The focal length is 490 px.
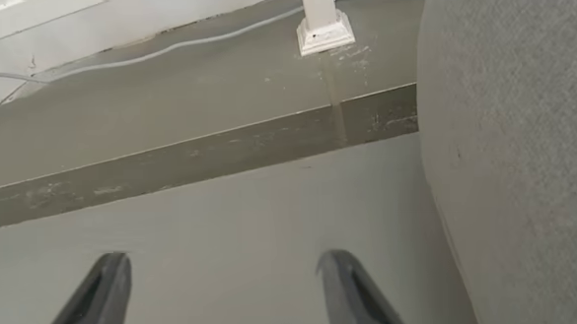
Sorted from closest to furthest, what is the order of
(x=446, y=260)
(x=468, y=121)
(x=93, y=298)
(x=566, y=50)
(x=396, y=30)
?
(x=93, y=298) → (x=566, y=50) → (x=468, y=121) → (x=446, y=260) → (x=396, y=30)

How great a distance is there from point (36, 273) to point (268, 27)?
503mm

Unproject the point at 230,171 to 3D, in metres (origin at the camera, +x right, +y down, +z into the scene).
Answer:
(-0.079, 0.014, 0.659)

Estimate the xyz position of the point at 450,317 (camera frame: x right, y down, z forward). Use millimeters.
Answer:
(149, 145, 462)

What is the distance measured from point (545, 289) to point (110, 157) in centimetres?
54.8

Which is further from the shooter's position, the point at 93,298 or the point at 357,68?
the point at 357,68

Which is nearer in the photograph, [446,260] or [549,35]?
[549,35]

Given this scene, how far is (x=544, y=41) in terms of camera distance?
0.242 meters

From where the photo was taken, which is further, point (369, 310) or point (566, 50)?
point (566, 50)

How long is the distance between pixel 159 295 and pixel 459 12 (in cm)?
41.7

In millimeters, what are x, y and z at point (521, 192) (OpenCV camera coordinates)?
(107, 15, 244)

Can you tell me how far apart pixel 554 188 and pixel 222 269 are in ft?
1.315

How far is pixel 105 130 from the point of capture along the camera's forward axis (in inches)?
27.12

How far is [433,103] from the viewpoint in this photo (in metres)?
0.389

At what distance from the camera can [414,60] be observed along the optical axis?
0.630 metres

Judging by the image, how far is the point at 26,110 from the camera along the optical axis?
31.34 inches

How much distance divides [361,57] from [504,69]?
0.407 m

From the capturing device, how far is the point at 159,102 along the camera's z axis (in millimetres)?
702

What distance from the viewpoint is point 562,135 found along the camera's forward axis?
218mm

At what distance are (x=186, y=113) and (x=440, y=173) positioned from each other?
38.8cm

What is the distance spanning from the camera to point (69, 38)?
0.895m

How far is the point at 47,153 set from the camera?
2.244 ft

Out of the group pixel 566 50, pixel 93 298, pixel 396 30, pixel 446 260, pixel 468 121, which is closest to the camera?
pixel 93 298
